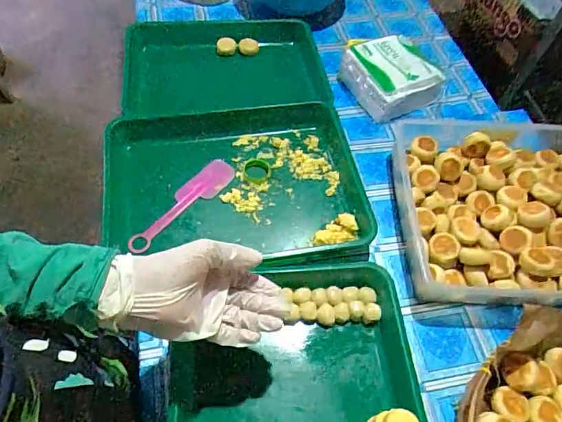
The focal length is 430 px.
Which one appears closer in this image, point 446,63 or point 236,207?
point 236,207

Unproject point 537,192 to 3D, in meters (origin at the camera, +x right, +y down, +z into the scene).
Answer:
(0.371, -0.026, 0.623)

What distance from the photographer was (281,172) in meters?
0.665

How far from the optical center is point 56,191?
1588 millimetres

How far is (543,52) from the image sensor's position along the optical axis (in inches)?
45.88

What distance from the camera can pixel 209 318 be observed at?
1.376 feet

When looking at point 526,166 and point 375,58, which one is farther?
point 375,58

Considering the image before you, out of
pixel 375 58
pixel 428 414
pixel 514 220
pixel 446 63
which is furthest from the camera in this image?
pixel 446 63

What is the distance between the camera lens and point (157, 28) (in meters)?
0.813

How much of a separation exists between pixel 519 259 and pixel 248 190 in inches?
14.92

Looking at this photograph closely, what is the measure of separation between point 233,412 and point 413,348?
0.755 feet

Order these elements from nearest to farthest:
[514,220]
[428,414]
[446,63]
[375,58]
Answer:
[428,414], [514,220], [375,58], [446,63]

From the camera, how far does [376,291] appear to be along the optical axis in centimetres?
55.1

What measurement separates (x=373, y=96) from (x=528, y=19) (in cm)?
71.2

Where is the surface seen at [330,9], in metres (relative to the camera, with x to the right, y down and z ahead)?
(0.115, -0.464, 0.997)

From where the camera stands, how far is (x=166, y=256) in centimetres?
38.6

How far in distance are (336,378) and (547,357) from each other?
0.851ft

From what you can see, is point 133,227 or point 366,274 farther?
point 133,227

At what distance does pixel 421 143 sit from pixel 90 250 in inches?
19.49

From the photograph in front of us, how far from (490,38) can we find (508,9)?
8.3 centimetres

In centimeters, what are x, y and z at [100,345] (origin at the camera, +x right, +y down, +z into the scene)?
(-20.9, 15.5, 49.9)

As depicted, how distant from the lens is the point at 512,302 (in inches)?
22.25

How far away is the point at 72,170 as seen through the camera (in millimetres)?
1602
